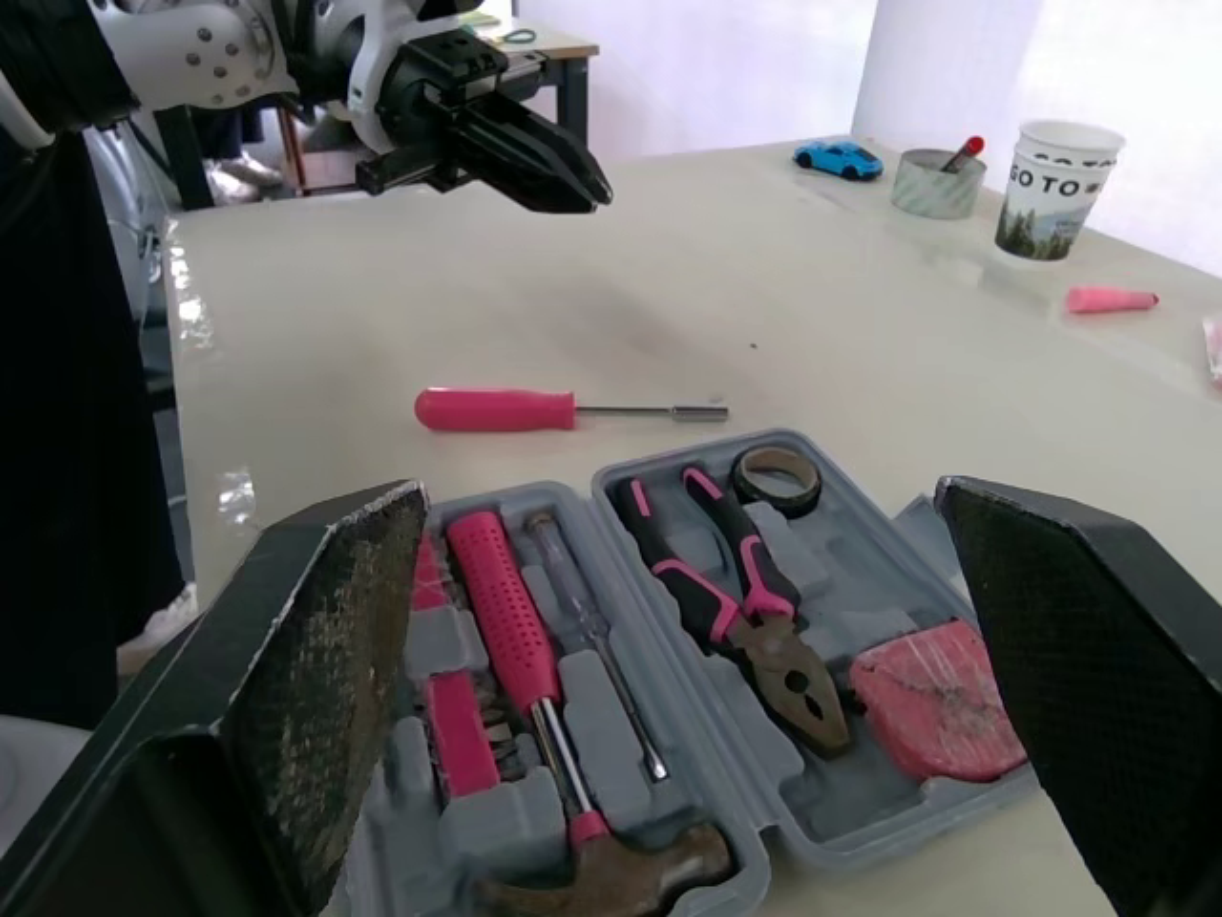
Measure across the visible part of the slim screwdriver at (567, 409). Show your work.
True size ≈ 17.7 cm
Edges: (415, 409), (728, 409)
Apparent size = 728 − 415 = 313 px
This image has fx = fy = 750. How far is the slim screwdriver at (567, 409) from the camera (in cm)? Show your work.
Distance = focal length × true size / apparent size = 750 × 17.7 / 313 = 42.4 cm
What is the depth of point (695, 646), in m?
0.282
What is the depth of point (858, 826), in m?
0.239
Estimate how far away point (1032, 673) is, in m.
0.080
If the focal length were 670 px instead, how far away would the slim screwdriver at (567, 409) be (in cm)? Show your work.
Distance = focal length × true size / apparent size = 670 × 17.7 / 313 = 37.9 cm
